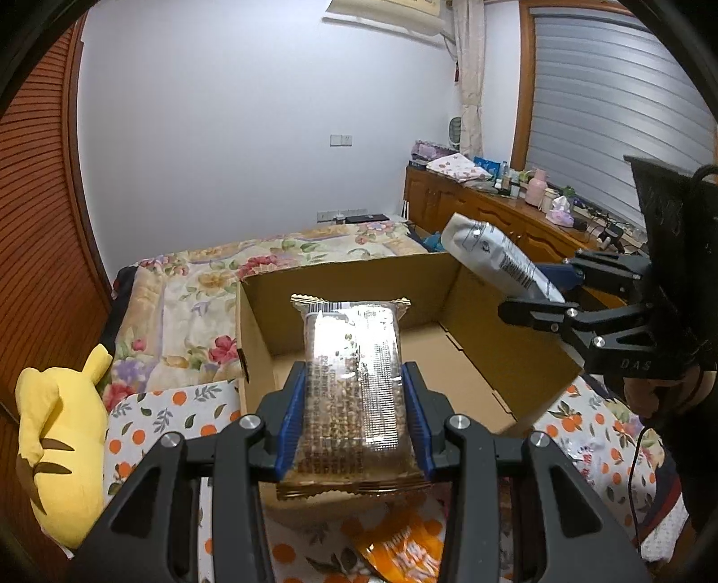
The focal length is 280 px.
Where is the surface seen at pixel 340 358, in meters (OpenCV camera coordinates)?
(-0.007, 0.026, 0.113)

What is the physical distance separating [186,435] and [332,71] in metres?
2.063

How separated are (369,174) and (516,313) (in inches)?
82.56

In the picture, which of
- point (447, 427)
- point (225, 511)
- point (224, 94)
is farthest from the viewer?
point (224, 94)

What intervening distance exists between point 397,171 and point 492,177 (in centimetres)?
80.1

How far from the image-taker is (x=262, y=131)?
150.1cm

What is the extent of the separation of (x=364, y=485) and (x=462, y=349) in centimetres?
32.7

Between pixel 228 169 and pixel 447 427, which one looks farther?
pixel 228 169

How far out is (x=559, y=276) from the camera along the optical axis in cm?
16.0

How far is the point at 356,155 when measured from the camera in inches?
73.73

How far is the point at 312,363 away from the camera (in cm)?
11.0

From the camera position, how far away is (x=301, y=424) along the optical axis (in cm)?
9.2

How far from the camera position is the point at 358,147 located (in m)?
1.836

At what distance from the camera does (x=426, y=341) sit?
38.9cm

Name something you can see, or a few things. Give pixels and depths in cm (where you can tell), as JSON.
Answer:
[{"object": "yellow plush toy", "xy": [63, 444]}, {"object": "orange-print cloth", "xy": [170, 412], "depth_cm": 25.4}, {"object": "orange snack packet", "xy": [399, 551]}, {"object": "clear brown snack bar packet", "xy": [352, 394]}, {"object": "open cardboard box", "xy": [507, 354], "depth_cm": 30.0}, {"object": "wooden dresser", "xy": [493, 215], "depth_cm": 140.9}]

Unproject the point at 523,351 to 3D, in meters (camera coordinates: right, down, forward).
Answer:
(0.194, 0.063, 0.276)

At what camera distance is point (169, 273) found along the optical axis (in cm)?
92.1

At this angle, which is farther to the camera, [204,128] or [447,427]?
[204,128]
